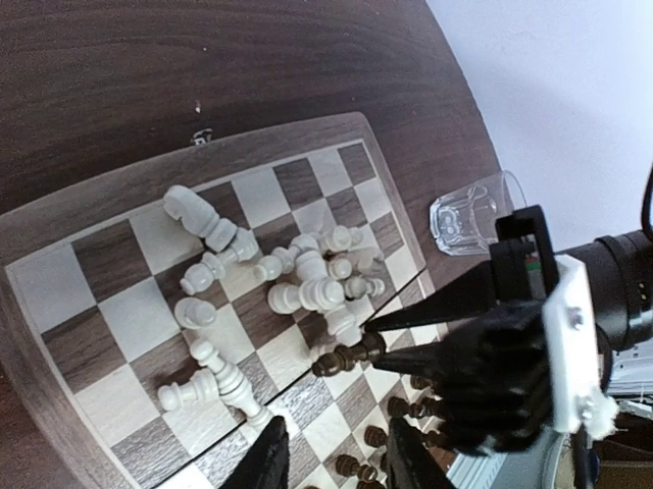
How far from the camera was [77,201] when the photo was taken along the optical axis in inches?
4.92

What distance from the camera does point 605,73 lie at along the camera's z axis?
407mm

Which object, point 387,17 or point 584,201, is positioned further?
point 584,201

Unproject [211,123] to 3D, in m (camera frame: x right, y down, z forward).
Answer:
(-0.082, -0.086, 0.204)

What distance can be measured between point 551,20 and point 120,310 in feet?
2.35

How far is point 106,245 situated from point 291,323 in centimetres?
10.9

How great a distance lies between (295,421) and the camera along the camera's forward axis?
18.4 centimetres

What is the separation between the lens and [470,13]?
20.35 inches

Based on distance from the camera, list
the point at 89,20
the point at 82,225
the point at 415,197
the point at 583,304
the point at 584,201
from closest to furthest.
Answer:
the point at 583,304 < the point at 82,225 < the point at 89,20 < the point at 415,197 < the point at 584,201

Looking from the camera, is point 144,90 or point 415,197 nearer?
point 144,90

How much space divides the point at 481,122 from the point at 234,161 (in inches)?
19.83

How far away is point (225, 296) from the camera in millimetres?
170

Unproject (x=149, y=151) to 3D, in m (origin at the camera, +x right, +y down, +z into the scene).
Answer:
(-0.109, -0.060, 0.174)

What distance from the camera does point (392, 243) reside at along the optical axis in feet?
0.87

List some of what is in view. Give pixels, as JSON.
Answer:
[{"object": "glass", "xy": [468, 217]}]

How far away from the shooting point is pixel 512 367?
0.07 meters

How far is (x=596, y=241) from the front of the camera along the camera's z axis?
140 millimetres

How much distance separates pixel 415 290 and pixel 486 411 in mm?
214
